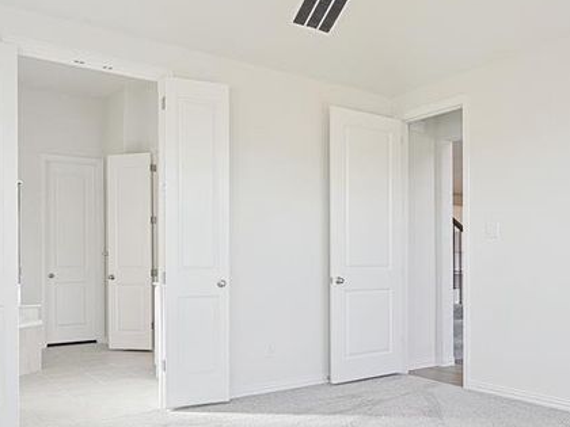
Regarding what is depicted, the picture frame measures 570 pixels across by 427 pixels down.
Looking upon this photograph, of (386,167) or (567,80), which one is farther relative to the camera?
(386,167)

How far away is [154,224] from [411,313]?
356 centimetres

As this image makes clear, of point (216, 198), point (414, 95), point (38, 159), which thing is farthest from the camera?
point (38, 159)

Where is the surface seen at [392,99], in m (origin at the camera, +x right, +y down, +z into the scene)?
(1.07, -1.10, 5.75)

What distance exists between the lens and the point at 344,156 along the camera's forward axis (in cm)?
522

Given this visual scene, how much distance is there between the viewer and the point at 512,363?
4.30 meters

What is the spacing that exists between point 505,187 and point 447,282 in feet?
5.22

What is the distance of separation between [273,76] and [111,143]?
3998mm

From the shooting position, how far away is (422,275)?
18.6 feet

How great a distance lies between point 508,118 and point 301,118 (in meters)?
1.75

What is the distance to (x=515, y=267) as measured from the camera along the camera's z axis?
4.36m

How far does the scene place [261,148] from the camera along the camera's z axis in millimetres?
5003

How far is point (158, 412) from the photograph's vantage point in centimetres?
432

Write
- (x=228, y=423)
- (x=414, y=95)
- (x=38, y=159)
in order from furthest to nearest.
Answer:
(x=38, y=159) → (x=414, y=95) → (x=228, y=423)

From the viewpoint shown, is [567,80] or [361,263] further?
[361,263]

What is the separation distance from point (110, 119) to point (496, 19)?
573 centimetres

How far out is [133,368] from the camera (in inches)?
246

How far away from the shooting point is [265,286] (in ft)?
16.2

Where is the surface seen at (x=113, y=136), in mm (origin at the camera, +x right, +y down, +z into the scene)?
(-2194, -991, 8448)

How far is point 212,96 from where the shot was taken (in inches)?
185

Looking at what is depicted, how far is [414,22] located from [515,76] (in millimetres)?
934

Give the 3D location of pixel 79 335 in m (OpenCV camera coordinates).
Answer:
(-2.63, 1.63, 8.23)
